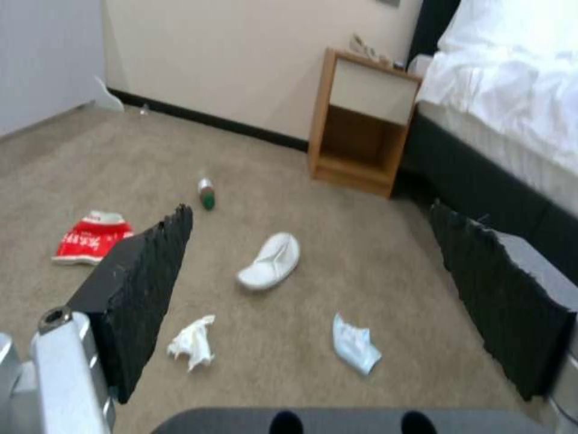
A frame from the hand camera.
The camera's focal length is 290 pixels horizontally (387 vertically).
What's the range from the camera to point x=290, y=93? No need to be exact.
~157 cm

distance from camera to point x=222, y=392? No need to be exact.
~53 cm

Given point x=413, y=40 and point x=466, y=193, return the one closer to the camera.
point x=466, y=193

